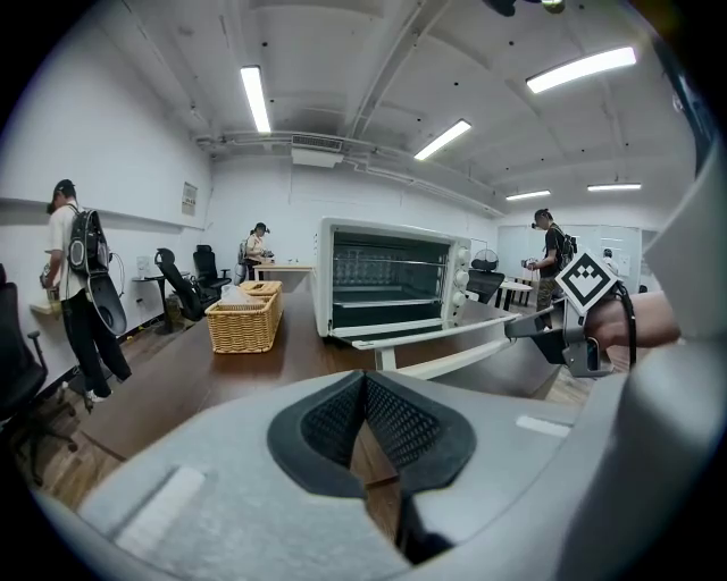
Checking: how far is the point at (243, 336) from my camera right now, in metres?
0.29 meters.
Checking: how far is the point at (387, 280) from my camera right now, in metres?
0.66 meters.
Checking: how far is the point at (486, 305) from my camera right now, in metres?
0.76 meters.
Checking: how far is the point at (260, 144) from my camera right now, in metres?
2.54 meters.
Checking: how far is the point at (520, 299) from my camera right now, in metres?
3.96 meters.
